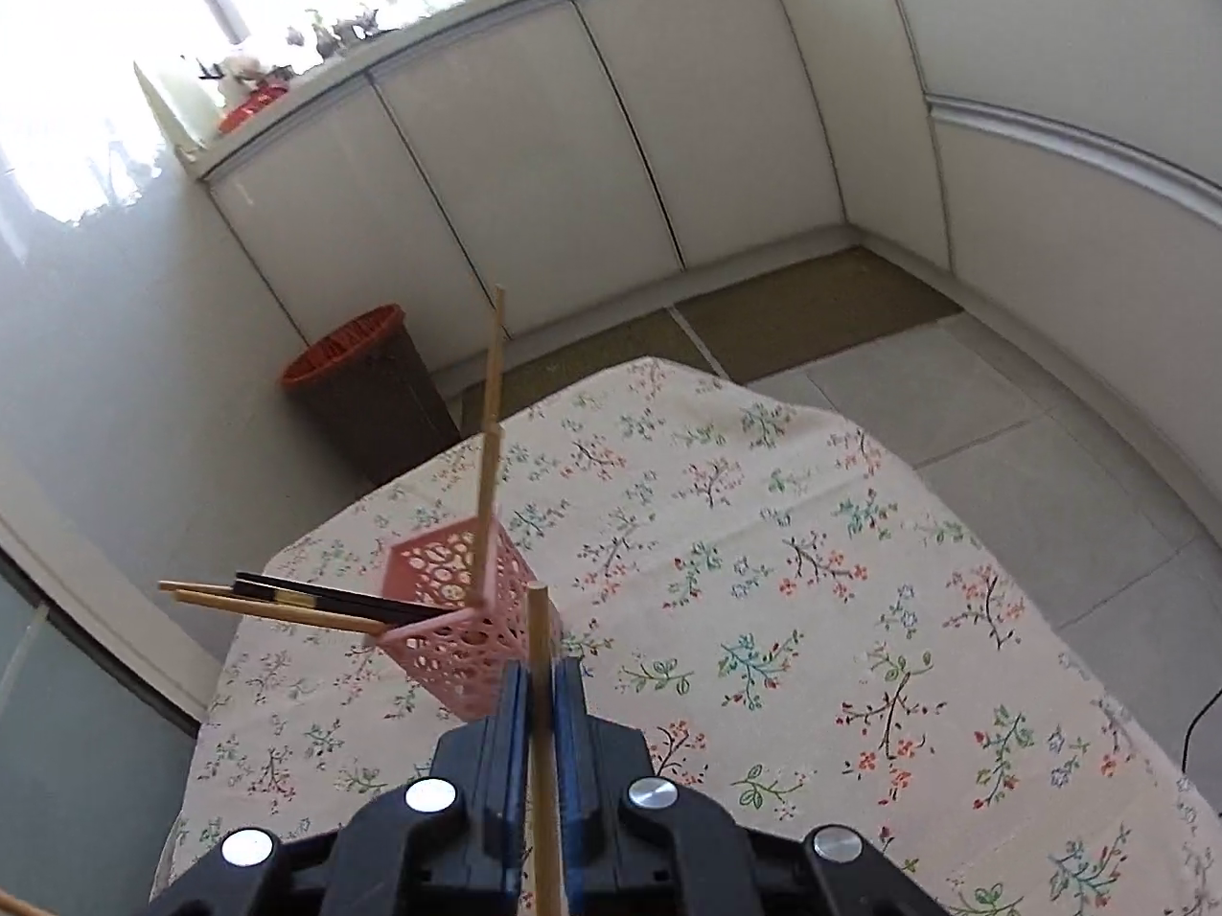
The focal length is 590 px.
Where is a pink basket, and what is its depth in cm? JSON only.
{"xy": [458, 652], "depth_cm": 29.7}
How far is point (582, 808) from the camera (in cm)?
7.5
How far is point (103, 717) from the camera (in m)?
0.386
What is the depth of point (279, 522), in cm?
91.3
